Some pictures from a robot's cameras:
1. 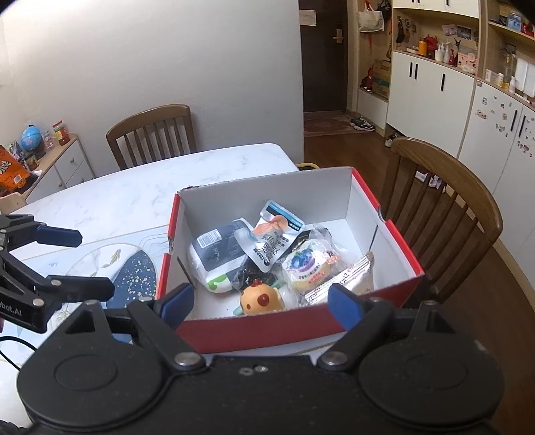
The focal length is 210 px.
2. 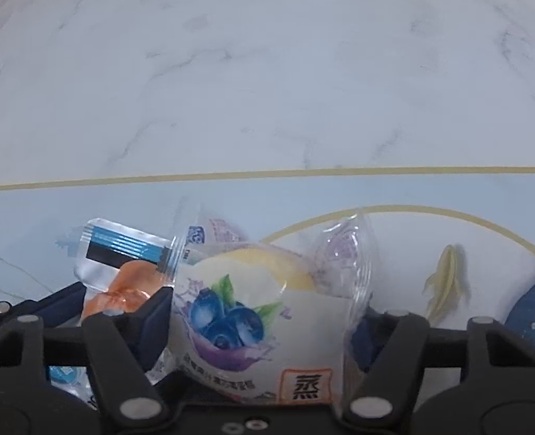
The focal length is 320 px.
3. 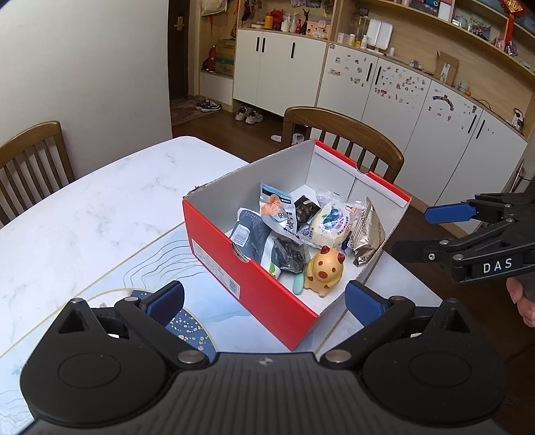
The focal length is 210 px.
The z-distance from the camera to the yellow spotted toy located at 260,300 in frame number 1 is 209 millimetres.
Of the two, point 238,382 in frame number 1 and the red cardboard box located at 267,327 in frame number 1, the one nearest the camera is point 238,382 in frame number 1.
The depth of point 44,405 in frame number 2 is 48 millimetres.
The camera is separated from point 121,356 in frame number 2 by 72 millimetres.
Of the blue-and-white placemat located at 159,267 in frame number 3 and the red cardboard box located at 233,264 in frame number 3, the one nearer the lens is the red cardboard box.
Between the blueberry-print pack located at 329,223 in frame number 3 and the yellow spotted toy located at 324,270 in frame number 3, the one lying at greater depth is the blueberry-print pack.
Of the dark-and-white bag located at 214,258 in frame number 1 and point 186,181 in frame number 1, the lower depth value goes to the dark-and-white bag located at 214,258 in frame number 1.
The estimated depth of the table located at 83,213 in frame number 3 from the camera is 333 millimetres.
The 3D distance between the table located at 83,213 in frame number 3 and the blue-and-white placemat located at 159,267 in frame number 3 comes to 261 millimetres.
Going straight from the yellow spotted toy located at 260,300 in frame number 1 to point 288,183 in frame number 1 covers 188 millimetres.
